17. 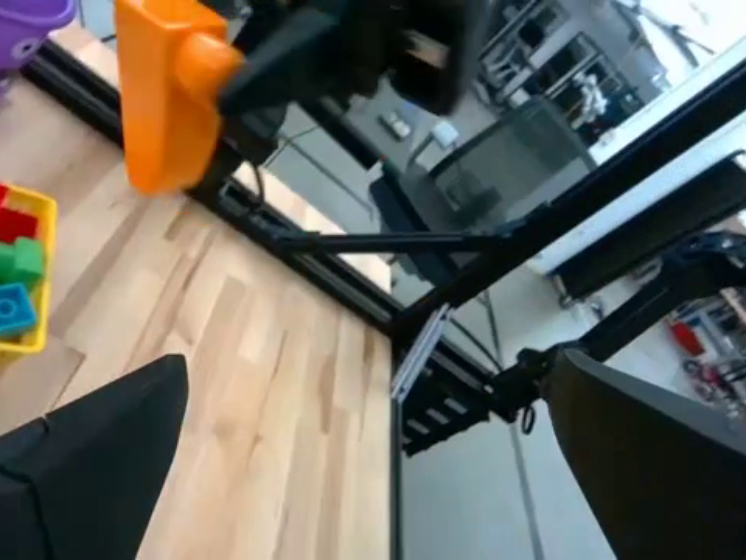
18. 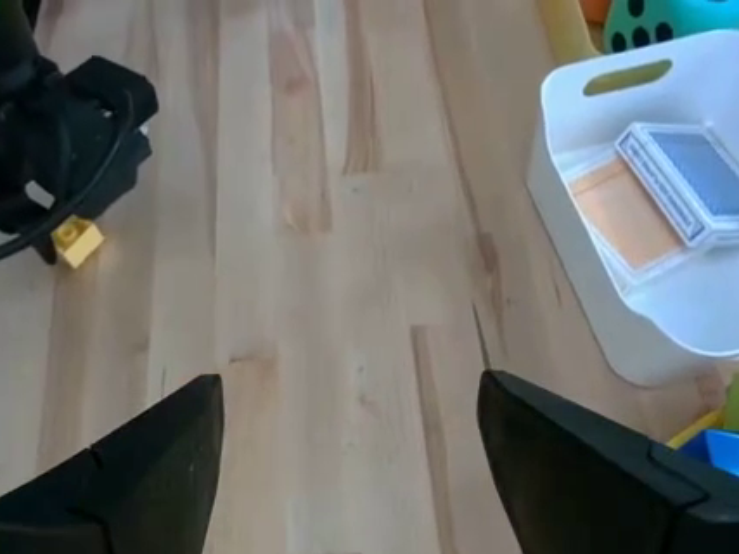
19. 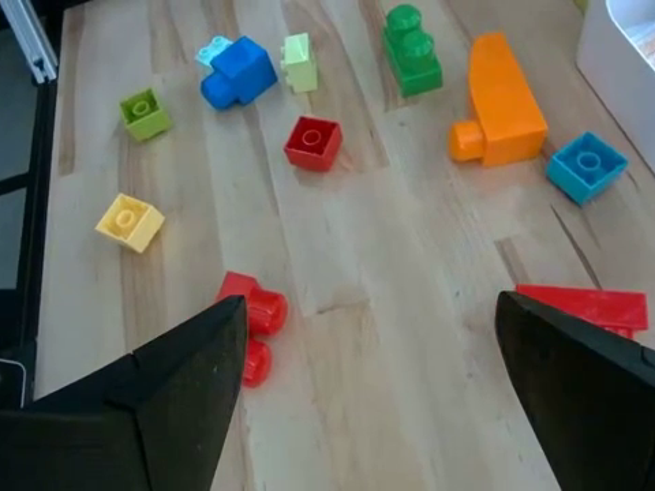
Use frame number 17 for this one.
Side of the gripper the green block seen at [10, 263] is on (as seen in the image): left
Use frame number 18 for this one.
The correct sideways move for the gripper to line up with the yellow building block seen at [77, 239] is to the left.
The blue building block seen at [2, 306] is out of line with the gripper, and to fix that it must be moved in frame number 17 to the right.
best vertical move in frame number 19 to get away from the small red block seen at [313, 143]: down
